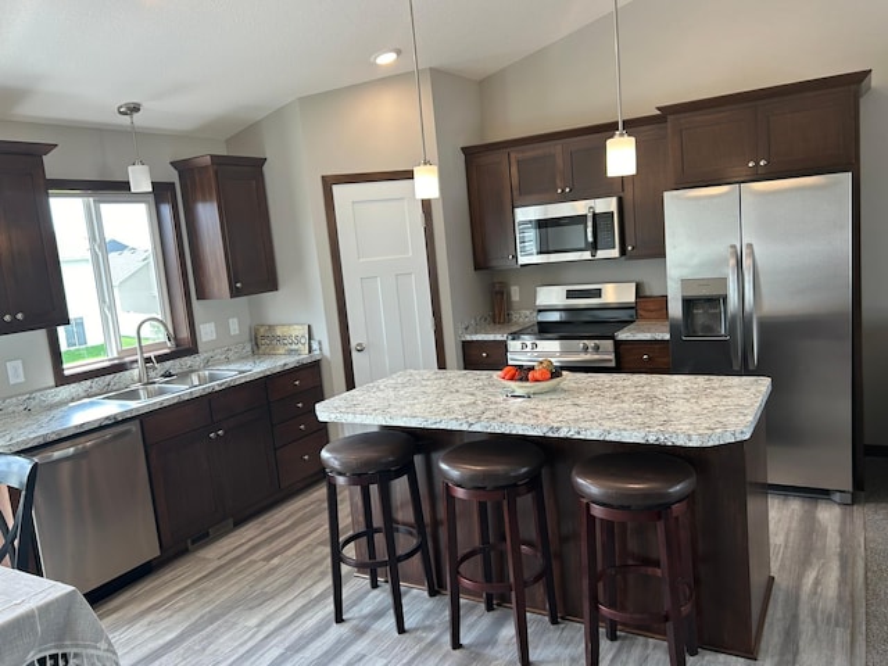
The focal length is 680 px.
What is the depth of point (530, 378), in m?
2.715
